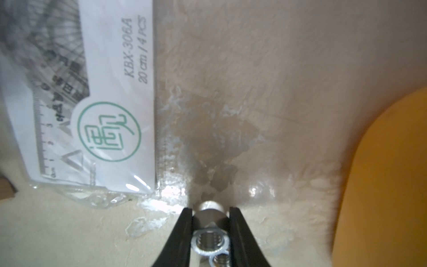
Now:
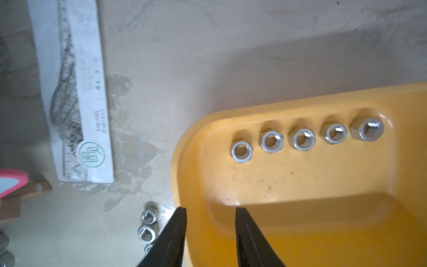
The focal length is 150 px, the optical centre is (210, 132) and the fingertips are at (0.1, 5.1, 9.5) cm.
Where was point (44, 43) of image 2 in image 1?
out of view
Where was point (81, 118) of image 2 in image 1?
[82, 36]
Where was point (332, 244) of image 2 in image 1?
out of view
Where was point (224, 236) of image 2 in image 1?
out of view
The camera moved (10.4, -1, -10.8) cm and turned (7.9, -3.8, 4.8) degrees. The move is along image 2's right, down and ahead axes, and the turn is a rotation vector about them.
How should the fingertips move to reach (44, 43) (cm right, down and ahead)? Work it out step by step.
In image 1: out of view, so can't triangulate
Estimated depth ≈ 17.8 cm
Right of the camera ≈ -19.8 cm
Down from the camera ≈ -9.8 cm
Offset = (right, down, depth) - fingertips = (-19.8, -9.8, 17.8) - (0.1, 5.1, 9.5) = (-19.9, -14.9, 8.3) cm
Would closing now pinch that exact spot? no
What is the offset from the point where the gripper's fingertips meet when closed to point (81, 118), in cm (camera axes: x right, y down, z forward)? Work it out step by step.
In image 1: (82, 36)
Lens distortion: small
Corrected for the turn = (82, 36) rotated by (-7.9, 3.8, -4.8) degrees = (100, 76)
Shift in y = 76 - 118 = -42 px
Pixels from centre = 76 - 132 = -56 px
Depth = (focal length * move down - pixels from centre * move ahead) / shift = (150 * (-1) - (-56) * (-10.8)) / (-42) = (-150 - 604.8) / (-42) = -754.8 / (-42) = 18.0 cm
Right of the camera ≈ -15.6 cm
Down from the camera ≈ -1.5 cm
Offset = (right, down, depth) - fingertips = (-15.6, -1.5, 18.0) - (0.1, 5.1, 9.5) = (-15.7, -6.6, 8.5) cm
Would closing now pinch that exact spot? no
